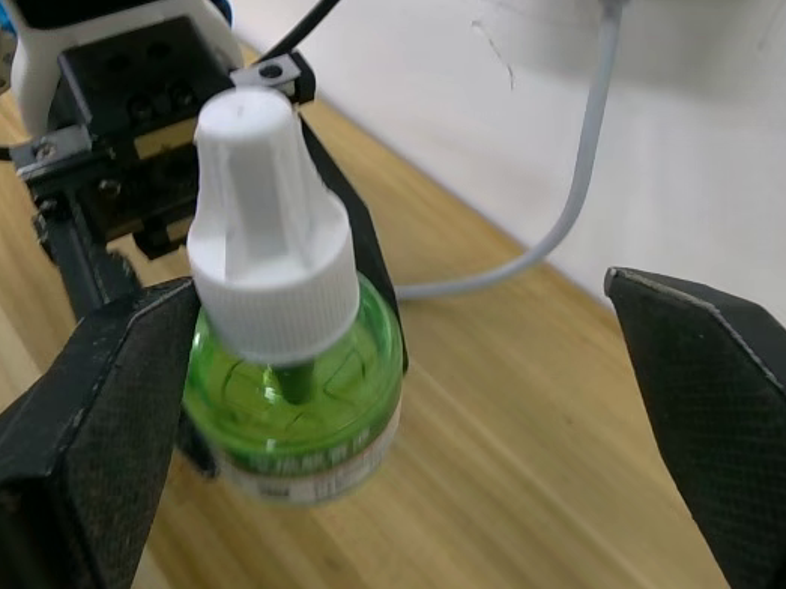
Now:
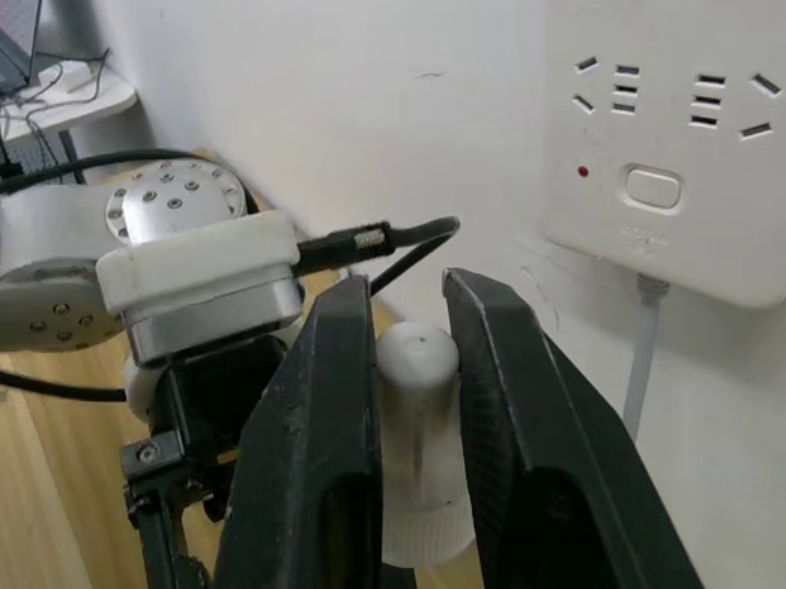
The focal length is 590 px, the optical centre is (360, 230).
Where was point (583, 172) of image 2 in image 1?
out of view
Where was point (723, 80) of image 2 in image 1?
out of view
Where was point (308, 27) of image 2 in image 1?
out of view
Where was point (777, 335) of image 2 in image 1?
[743, 38]
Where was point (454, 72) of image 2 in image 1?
out of view
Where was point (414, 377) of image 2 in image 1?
moved
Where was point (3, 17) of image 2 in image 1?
out of view
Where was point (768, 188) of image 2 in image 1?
out of view
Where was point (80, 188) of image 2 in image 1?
out of view
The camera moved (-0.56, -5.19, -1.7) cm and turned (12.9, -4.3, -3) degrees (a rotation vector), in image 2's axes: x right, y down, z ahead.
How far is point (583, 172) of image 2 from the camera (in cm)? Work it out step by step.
Same point in image 1: out of view, so can't triangulate
Estimated depth ≈ 20.7 cm
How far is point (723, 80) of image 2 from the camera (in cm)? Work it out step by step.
Same point in image 1: out of view, so can't triangulate
Estimated depth ≈ 16.3 cm
